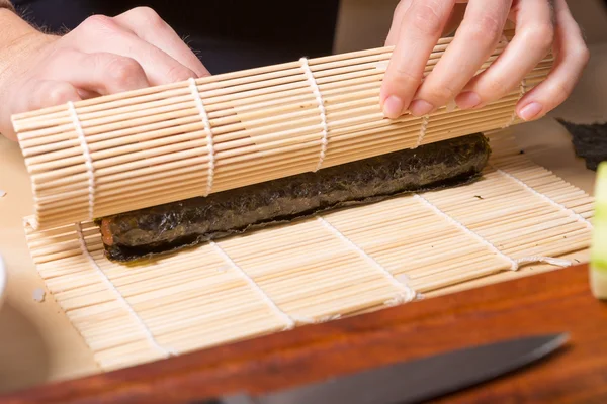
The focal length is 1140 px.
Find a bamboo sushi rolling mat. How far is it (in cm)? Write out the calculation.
Pixel: (273, 254)
Opposite edges: (26, 221), (589, 197)
Size in the image = sqrt((589 - 26)^2 + (221 - 197)^2) = 564 px
Actual size ≈ 27.0 cm
Distance = focal length * actual size / size in the image = 1140 * 27.0 / 564 = 54.6 cm
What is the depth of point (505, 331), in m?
0.46
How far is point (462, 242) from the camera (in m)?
0.57
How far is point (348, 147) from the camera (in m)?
0.57
